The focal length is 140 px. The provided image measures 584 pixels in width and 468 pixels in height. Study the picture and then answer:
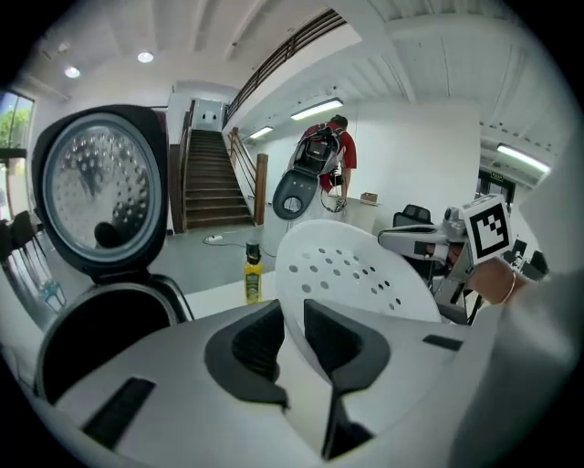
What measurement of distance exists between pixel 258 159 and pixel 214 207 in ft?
3.920

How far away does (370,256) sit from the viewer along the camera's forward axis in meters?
0.199

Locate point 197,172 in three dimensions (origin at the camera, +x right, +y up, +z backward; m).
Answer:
(-2.193, 1.407, -2.671)

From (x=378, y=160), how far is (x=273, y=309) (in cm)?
259.1

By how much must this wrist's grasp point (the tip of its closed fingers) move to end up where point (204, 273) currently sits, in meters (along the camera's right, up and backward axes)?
(-0.875, -0.350, -1.095)

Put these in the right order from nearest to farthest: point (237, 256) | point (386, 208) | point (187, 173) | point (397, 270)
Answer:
point (397, 270) → point (237, 256) → point (386, 208) → point (187, 173)

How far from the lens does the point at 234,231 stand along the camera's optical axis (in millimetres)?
2153

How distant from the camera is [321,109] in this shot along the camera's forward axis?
6.251 ft

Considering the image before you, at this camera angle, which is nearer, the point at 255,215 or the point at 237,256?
the point at 237,256

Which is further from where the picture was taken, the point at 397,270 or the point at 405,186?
the point at 405,186

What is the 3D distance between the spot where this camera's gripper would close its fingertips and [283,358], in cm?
27.6

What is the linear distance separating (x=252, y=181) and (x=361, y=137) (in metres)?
2.286

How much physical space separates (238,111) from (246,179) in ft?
7.003

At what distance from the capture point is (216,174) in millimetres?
2934

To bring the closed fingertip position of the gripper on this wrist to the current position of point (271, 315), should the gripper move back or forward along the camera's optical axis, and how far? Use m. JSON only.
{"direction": "back", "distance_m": 0.023}

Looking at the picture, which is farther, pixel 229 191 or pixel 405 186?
pixel 229 191

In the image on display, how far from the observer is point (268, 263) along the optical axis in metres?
1.524

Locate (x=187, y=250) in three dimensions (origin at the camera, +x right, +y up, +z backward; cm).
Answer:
(-130.3, -22.2, -146.6)

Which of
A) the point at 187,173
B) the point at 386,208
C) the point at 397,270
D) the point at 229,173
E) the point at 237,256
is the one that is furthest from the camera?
the point at 229,173

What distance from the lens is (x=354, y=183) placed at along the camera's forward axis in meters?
2.282

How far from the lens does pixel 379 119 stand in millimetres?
1669

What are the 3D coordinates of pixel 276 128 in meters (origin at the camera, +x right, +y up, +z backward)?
(-0.506, 3.238, -3.651)

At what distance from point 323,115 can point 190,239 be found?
11.451 feet

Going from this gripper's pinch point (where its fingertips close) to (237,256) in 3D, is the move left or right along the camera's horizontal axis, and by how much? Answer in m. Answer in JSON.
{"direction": "left", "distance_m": 0.660}

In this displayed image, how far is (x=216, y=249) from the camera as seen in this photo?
160.2 cm

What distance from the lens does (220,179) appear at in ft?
9.469

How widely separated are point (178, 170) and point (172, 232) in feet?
2.991
